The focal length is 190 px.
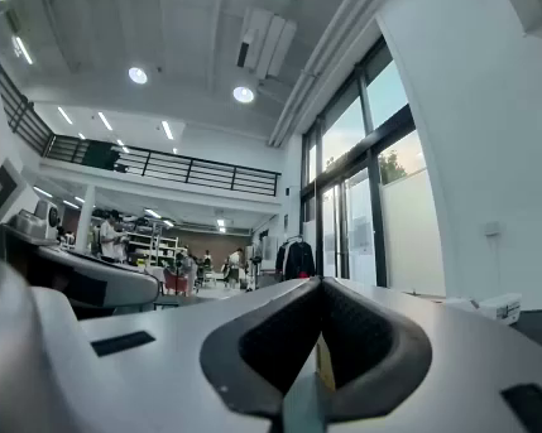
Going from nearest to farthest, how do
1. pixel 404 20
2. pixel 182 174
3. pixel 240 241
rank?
1. pixel 404 20
2. pixel 182 174
3. pixel 240 241

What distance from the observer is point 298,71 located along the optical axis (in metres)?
4.115

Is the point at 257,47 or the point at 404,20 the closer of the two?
the point at 404,20

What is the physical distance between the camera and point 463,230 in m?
0.871

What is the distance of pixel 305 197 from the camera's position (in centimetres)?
463.9

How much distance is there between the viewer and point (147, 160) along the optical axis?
5.314 meters

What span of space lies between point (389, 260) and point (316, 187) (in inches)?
89.82

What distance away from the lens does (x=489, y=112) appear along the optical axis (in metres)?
0.596

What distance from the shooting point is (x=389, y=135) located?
188.8 centimetres

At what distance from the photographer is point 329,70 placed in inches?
125.31

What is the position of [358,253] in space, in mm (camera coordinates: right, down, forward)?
(1172, 540, 2453)

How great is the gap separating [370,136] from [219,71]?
16.621ft

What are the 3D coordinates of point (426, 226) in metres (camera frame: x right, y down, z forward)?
(1.459, 0.152, 1.447)

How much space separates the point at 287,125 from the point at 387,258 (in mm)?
4674

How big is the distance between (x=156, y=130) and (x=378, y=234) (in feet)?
24.864

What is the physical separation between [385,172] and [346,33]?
9.400ft

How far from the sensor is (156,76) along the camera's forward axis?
4.995 m

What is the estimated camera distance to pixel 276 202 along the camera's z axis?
5672mm

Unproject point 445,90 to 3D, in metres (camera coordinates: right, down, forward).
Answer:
(1.359, -0.998, 0.896)

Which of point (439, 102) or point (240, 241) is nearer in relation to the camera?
point (439, 102)

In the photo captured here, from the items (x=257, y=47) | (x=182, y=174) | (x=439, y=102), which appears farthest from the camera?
(x=182, y=174)

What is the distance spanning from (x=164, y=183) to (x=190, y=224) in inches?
110.79

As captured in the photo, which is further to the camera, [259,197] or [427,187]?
[259,197]
